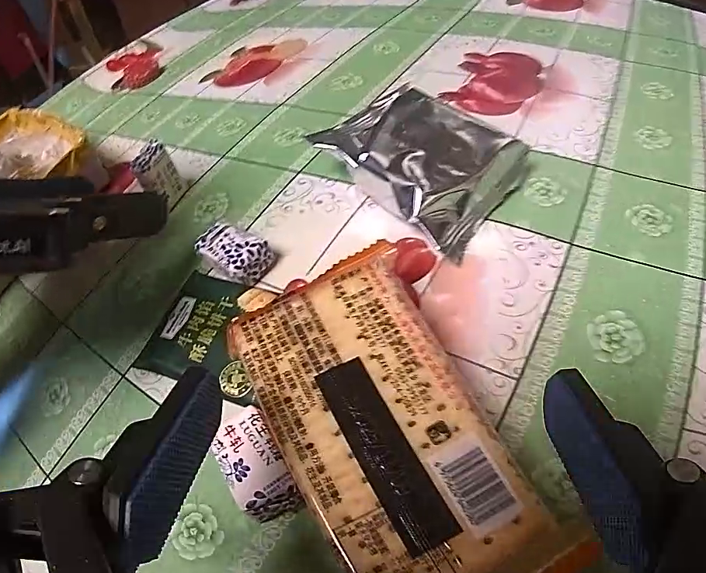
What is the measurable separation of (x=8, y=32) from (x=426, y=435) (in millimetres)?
4048

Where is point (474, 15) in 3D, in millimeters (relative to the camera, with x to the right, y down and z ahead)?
(102, -229, 350)

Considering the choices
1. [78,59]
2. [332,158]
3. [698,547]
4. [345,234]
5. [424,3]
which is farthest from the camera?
[78,59]

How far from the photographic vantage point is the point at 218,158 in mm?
275

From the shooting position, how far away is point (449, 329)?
0.171m

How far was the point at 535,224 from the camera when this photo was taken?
0.637ft

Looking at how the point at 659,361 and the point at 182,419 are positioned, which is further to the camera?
the point at 659,361

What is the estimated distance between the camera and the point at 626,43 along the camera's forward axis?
285mm

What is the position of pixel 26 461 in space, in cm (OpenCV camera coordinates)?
(-14.5, 8.1, 16.5)

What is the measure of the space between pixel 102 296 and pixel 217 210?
0.250ft

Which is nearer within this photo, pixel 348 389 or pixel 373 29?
pixel 348 389

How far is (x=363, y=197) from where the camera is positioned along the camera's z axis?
0.223m

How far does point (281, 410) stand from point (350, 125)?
5.77 inches

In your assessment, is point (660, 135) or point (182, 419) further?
point (660, 135)

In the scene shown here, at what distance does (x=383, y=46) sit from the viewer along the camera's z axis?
0.334 meters

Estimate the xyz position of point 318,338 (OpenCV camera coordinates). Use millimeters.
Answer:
(-10, 16, 146)

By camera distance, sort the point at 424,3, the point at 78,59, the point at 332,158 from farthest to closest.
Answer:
1. the point at 78,59
2. the point at 424,3
3. the point at 332,158

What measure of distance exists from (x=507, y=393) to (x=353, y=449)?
2.31 inches

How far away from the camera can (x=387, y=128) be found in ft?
0.694

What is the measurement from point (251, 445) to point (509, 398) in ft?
0.276

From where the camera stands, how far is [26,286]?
0.787 feet

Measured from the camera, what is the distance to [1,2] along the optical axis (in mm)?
2363

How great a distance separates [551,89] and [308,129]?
153 mm
